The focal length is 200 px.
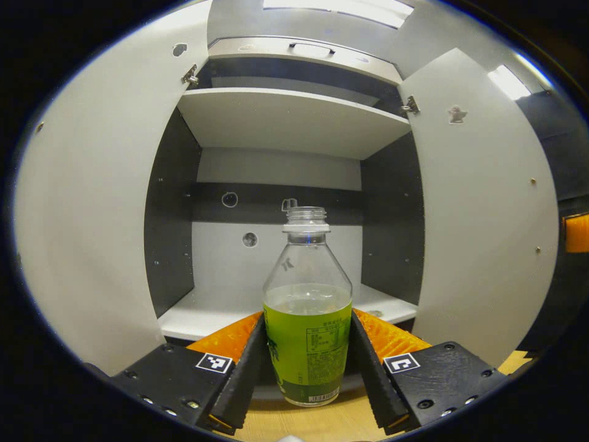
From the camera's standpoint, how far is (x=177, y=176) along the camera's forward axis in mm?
333

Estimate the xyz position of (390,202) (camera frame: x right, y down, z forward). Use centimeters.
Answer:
(22.4, -5.1, 42.8)

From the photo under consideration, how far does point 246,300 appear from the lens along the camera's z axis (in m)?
0.412

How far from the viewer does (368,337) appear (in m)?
0.091

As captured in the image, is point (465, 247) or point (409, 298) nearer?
point (465, 247)

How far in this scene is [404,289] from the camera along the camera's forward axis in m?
0.357

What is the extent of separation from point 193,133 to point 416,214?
53.2 centimetres

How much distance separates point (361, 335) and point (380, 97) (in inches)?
22.96

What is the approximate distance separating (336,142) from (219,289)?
1.715 ft

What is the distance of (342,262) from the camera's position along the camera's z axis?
539 millimetres

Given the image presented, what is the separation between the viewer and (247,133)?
1.376 ft

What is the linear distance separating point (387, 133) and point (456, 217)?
26.5 cm

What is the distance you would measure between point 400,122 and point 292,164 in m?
0.307

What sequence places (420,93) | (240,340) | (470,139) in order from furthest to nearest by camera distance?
(420,93)
(470,139)
(240,340)

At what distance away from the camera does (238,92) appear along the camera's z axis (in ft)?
0.856

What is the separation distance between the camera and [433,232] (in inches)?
11.46

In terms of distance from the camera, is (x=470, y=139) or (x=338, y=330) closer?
(x=338, y=330)

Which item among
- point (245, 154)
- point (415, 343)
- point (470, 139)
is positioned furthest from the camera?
point (245, 154)

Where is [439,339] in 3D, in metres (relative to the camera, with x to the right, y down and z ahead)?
(0.248, 0.239, 0.217)

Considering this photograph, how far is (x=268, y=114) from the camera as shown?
34.0 centimetres

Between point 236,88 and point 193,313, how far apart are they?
1.504ft

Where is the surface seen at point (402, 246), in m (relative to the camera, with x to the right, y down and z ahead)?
(0.230, 0.063, 0.383)
